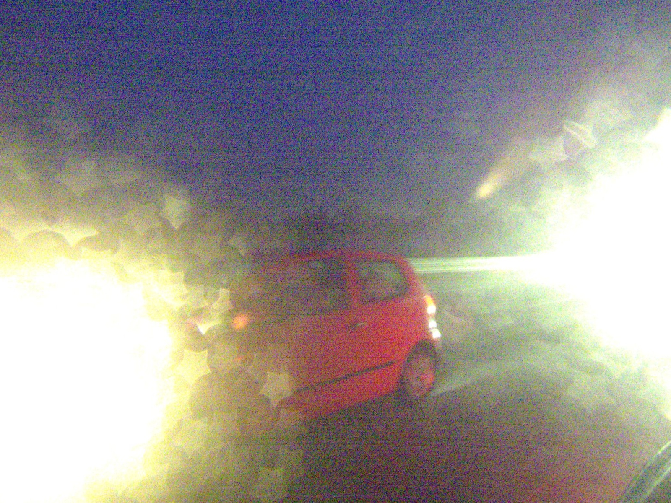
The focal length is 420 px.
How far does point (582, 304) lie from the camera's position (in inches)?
442

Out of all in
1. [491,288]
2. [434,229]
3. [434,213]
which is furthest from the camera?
[491,288]

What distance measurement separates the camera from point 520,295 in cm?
1338

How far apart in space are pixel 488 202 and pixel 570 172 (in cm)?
181

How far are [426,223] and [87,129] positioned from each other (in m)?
6.74

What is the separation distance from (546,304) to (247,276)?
9793 mm

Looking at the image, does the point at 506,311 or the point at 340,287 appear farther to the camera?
the point at 506,311

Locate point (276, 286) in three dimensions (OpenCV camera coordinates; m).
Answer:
(-0.51, 0.29, 3.61)

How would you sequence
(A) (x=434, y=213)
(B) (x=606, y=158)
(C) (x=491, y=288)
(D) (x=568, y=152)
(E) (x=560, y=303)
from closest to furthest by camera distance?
(A) (x=434, y=213), (D) (x=568, y=152), (B) (x=606, y=158), (E) (x=560, y=303), (C) (x=491, y=288)

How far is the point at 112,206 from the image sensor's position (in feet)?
22.8

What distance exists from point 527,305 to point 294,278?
948cm

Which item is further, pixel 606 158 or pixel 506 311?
pixel 506 311

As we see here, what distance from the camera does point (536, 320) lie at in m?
8.97

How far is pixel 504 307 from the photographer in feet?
35.1

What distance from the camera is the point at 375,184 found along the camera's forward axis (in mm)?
2281

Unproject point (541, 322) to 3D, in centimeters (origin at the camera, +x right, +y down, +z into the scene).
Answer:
(420, 139, 856)

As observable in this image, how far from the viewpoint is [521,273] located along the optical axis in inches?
988

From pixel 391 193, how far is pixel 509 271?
2457cm

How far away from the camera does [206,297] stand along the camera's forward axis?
404 centimetres

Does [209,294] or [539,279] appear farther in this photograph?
[539,279]

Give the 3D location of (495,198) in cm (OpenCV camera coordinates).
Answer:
(47, -15, 123)

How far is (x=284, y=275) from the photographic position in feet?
11.5

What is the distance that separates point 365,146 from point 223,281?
2521mm
